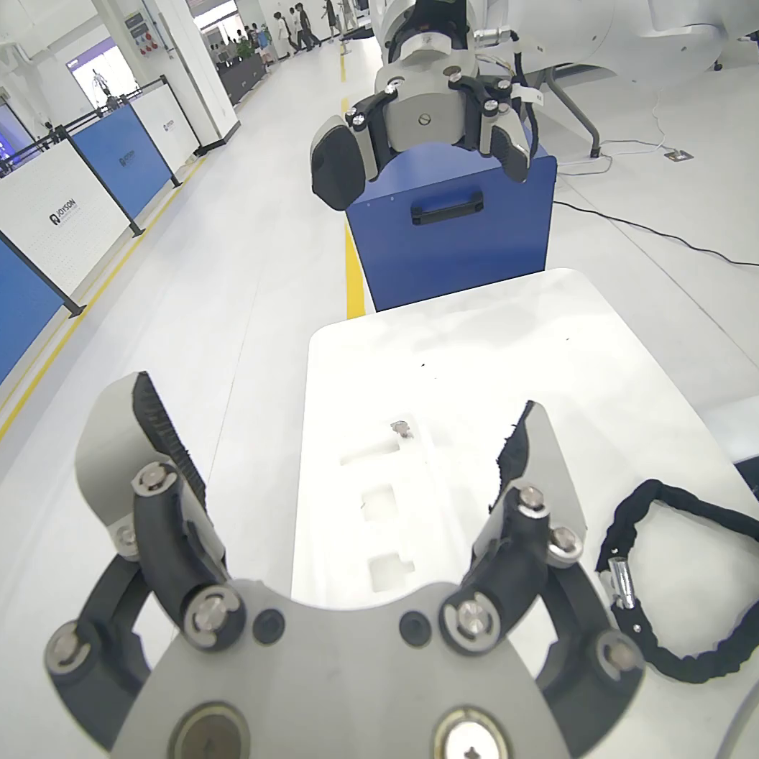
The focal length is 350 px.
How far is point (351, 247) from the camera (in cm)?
225.7
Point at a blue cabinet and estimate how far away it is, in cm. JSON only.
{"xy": [451, 223], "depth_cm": 71.1}
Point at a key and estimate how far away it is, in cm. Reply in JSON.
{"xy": [401, 429], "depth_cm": 54.6}
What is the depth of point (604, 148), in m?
2.119
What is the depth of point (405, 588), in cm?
40.5
